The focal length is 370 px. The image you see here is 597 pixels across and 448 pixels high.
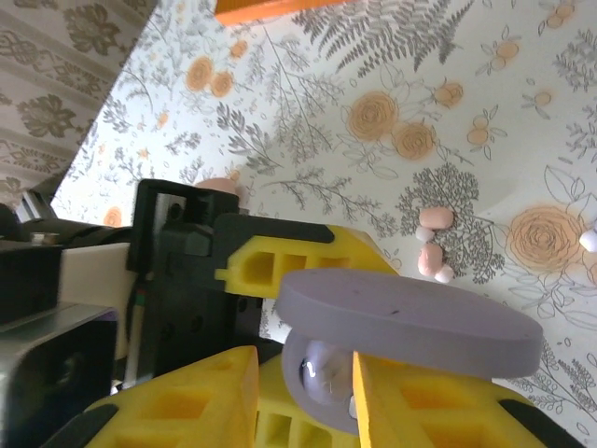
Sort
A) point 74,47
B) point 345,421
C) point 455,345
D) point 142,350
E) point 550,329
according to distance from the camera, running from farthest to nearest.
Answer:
point 74,47, point 550,329, point 142,350, point 345,421, point 455,345

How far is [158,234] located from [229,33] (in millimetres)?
328

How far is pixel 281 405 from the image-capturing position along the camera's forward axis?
0.375 ft

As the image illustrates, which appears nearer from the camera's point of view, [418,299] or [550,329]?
[418,299]

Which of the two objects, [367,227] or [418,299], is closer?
[418,299]

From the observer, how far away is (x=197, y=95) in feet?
1.293

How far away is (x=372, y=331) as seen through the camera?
6.8 cm

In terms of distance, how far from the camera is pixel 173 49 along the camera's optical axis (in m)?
0.428

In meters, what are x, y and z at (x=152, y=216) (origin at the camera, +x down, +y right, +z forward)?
(-0.003, -0.055, 0.134)

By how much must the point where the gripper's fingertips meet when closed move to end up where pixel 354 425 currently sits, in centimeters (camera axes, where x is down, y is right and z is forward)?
(2.3, 1.4, 1.3)

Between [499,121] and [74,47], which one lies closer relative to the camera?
[499,121]

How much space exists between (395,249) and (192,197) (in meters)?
0.163

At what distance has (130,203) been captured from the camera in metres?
0.424

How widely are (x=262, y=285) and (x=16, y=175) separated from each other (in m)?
0.599

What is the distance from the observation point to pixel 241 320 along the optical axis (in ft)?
0.529

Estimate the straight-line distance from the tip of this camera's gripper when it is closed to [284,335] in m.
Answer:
0.209

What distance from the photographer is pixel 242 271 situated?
0.118 meters

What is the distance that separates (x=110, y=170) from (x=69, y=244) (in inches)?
13.30

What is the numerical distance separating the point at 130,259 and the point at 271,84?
0.258m

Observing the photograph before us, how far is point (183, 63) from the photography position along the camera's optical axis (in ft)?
1.364

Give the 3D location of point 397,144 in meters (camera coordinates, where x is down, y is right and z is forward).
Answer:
(-0.059, 0.072, 0.272)

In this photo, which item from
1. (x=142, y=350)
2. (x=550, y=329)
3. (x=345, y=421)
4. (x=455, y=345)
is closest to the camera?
(x=455, y=345)

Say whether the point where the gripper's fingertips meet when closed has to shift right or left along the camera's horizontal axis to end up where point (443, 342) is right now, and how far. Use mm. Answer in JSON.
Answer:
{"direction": "right", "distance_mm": 25}

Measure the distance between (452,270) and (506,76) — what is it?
13.5cm

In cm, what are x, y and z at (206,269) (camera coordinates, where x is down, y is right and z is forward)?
(1.5, -3.2, 12.2)

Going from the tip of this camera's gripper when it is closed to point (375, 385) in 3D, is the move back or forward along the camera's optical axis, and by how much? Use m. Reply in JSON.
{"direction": "back", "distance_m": 0.023}

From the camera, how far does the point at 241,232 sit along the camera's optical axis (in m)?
0.118
